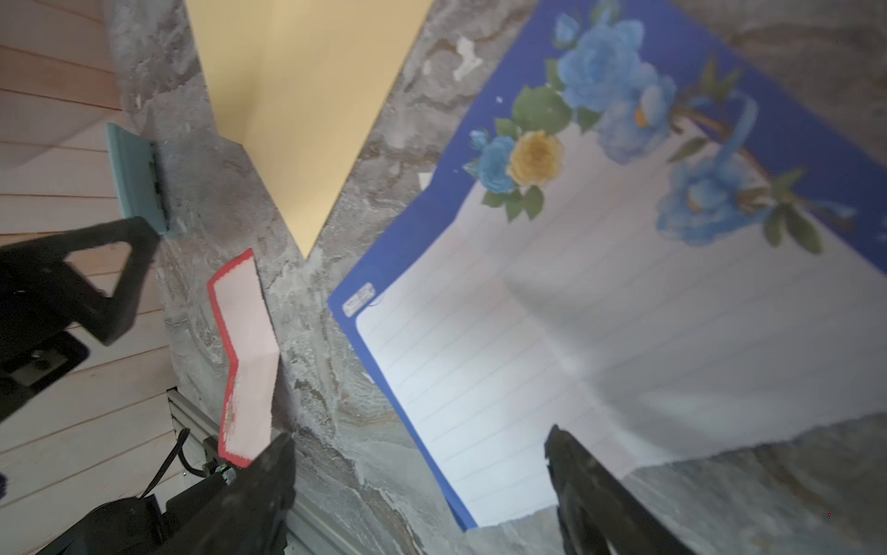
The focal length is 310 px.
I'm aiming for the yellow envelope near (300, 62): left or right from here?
Left
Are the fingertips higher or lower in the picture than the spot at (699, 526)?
Higher
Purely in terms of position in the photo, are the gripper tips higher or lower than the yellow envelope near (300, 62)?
Lower
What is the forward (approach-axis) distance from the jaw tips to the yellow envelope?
15.2 cm
